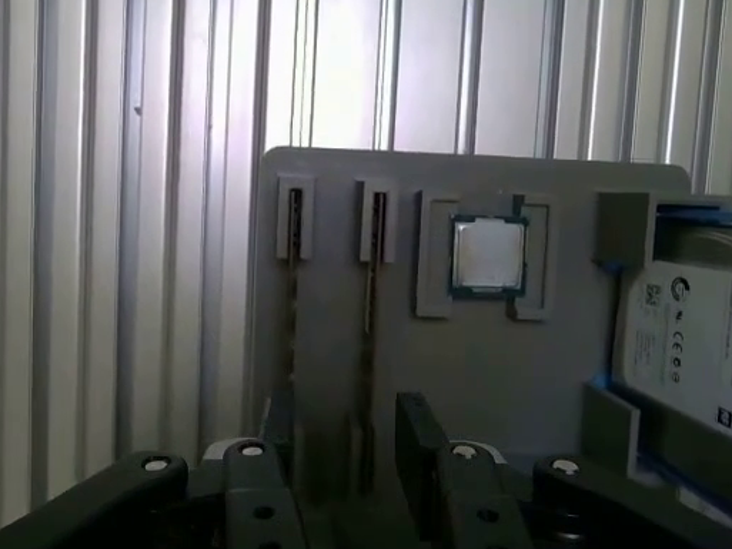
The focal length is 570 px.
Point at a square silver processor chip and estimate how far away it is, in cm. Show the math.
Location: (487, 255)
Edges: (487, 292), (489, 216)
Apparent size = √((489 − 487)² + (292 − 216)²) = 76 px
True size ≈ 3.4 cm
Depth = focal length × true size ÷ apparent size = 570 × 3.4 ÷ 76 = 25.5 cm
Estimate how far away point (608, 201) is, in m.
0.26
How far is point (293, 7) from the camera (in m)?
0.26
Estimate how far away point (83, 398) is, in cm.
27.0
